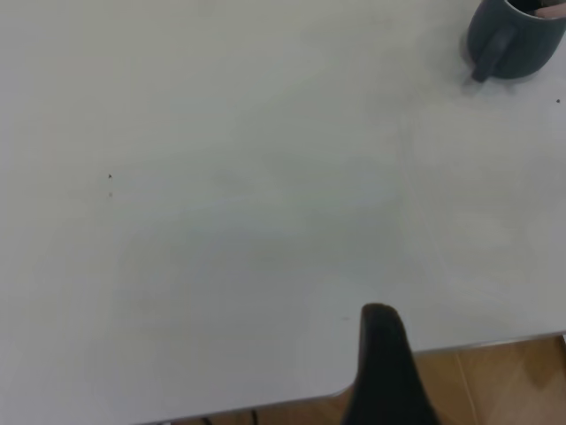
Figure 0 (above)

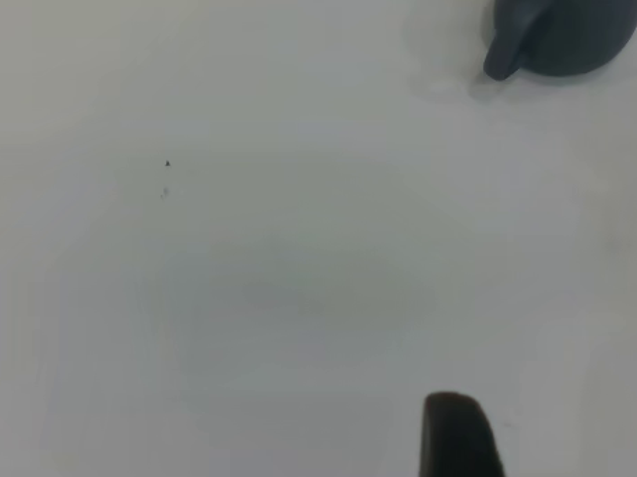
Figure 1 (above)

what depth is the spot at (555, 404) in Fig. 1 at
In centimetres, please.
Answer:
~47.6 centimetres
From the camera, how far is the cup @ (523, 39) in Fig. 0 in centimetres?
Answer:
~51.1 centimetres
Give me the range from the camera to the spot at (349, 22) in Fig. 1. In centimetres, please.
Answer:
~60.7 centimetres
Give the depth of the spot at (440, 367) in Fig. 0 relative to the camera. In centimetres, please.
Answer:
~149.0 centimetres
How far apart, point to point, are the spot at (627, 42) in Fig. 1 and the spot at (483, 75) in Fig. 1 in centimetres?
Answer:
~9.7 centimetres
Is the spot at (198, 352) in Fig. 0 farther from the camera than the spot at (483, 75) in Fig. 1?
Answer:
no
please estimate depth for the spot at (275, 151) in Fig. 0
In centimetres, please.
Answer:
~55.3 centimetres
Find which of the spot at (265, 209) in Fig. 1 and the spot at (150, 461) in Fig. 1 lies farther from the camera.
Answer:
the spot at (265, 209) in Fig. 1
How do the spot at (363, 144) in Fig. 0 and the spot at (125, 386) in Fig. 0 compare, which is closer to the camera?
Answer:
the spot at (125, 386) in Fig. 0
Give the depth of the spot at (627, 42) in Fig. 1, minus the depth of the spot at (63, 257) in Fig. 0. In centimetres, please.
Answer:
8.0 centimetres
